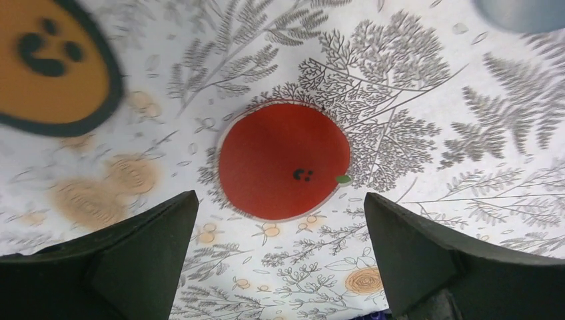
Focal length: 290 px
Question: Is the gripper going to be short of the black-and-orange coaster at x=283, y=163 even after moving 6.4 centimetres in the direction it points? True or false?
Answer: False

